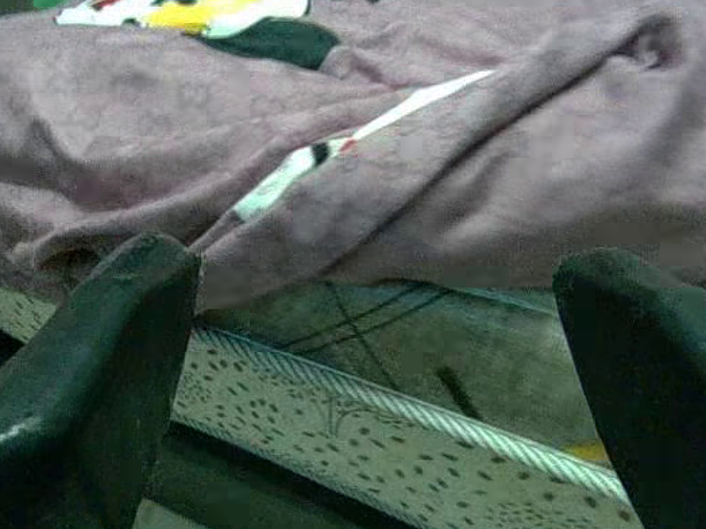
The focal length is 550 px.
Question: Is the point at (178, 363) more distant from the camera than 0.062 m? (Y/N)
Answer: Y.

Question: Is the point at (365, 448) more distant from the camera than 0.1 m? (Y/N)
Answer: Y.

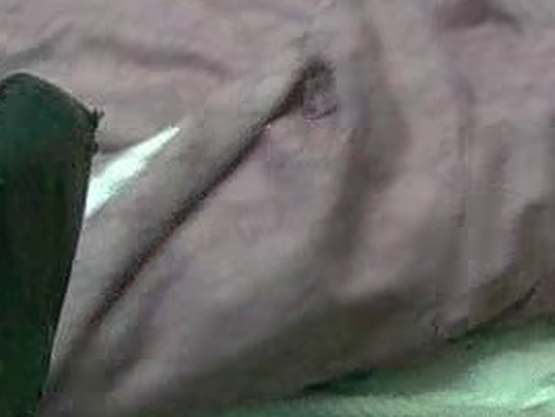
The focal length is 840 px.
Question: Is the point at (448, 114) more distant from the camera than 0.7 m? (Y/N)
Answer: N.

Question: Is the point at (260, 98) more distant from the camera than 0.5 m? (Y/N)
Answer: N.

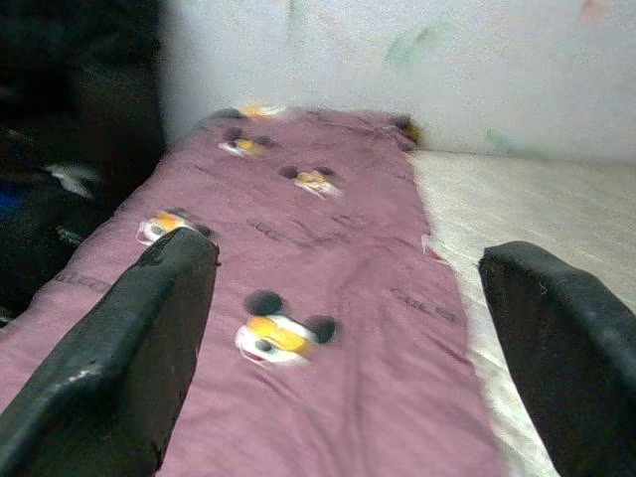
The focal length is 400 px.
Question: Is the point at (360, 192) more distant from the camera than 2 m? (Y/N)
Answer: N.

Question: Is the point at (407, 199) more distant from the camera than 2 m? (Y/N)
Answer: N.

